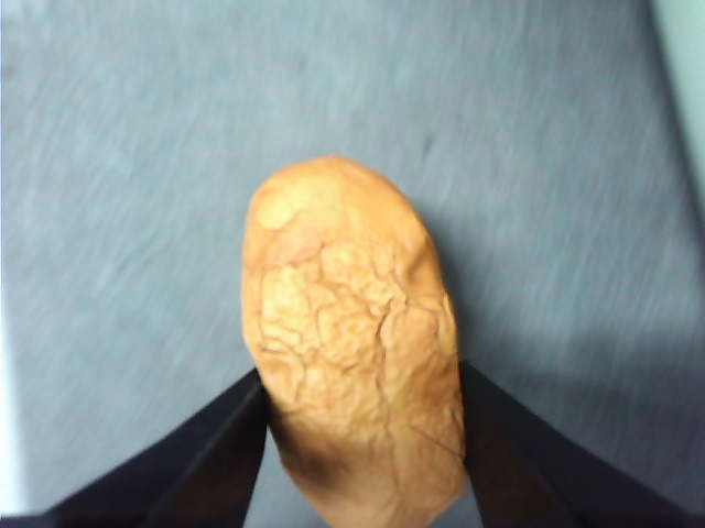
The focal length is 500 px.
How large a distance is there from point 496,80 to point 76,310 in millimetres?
150

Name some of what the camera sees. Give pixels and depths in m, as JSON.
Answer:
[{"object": "large orange-brown oval potato", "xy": [354, 329], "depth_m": 0.097}]

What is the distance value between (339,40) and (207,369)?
11.3cm

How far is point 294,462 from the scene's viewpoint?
0.106 m

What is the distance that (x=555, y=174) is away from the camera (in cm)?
15.5

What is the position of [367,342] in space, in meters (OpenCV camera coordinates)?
(0.001, 0.016, 0.097)

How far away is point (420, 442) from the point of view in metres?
0.100

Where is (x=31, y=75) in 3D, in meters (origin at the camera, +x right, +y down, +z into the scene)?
(-0.108, -0.062, 0.163)

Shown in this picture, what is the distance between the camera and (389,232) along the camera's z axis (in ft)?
0.339

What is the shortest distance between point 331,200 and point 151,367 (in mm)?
88

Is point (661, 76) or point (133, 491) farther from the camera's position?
point (661, 76)

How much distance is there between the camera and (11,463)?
15.1cm

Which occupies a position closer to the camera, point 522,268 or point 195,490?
point 195,490

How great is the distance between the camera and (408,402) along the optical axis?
99 millimetres

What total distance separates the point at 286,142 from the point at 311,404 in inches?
3.56

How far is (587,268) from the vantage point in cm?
15.2

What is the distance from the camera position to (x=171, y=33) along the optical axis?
16.3 centimetres
